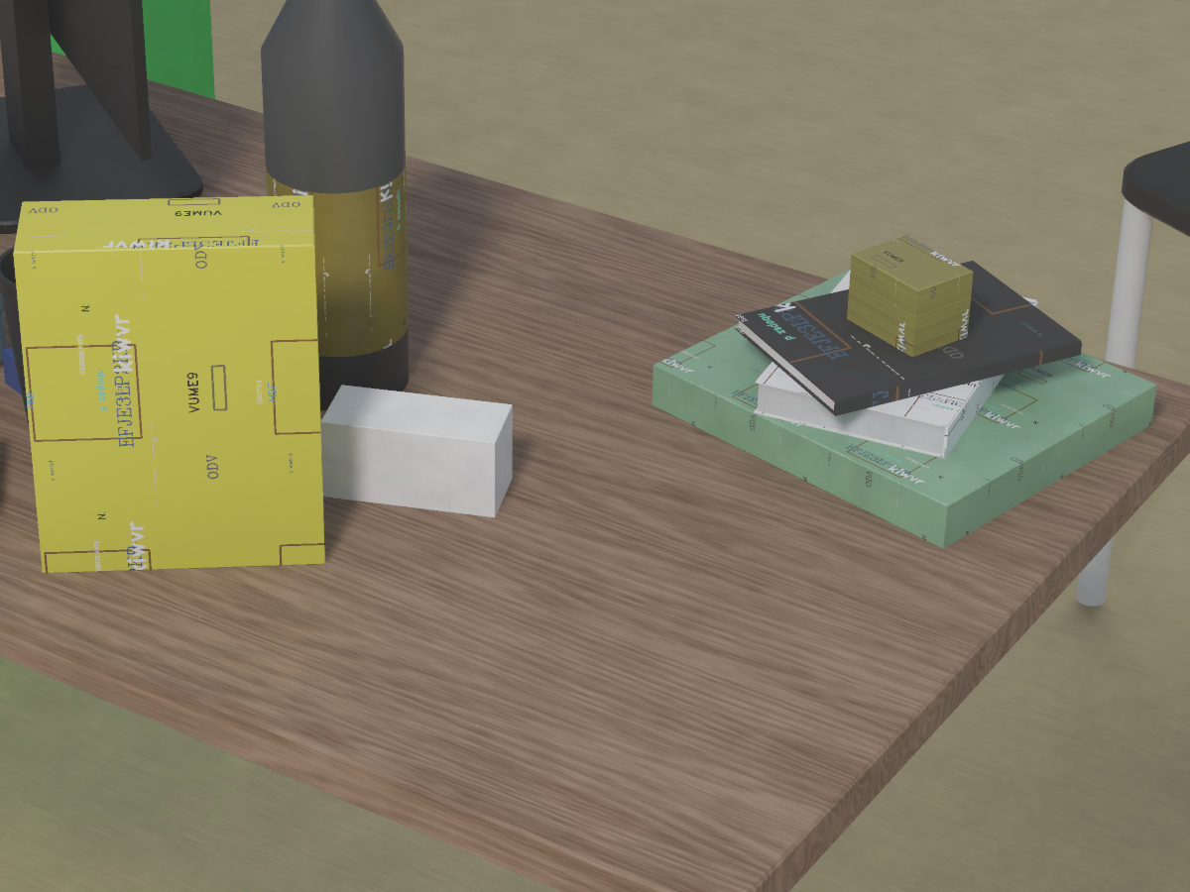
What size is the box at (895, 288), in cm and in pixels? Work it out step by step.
Real size ≈ 8.3 cm
Opposite edges: (851, 264), (967, 327)
Apparent size = √((967 - 851)² + (327 - 264)²) = 132 px
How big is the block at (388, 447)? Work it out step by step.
Real size ≈ 11.7 cm
Opposite edges: (321, 440), (512, 462)
Apparent size = √((512 - 321)² + (462 - 440)²) = 192 px
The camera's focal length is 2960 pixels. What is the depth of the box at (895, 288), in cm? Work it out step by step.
Distance = focal length × real size / apparent size = 2960 × 8.3 / 132 = 186.1 cm
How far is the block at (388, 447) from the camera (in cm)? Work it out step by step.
Distance = focal length × real size / apparent size = 2960 × 11.7 / 192 = 180.4 cm
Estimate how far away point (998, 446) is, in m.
1.818
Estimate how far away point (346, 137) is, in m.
1.807
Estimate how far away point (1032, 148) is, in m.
3.789
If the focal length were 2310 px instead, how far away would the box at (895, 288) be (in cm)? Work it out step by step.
Distance = focal length × real size / apparent size = 2310 × 8.3 / 132 = 145.2 cm
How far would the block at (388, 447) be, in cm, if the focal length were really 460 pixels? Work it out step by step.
Distance = focal length × real size / apparent size = 460 × 11.7 / 192 = 28.0 cm
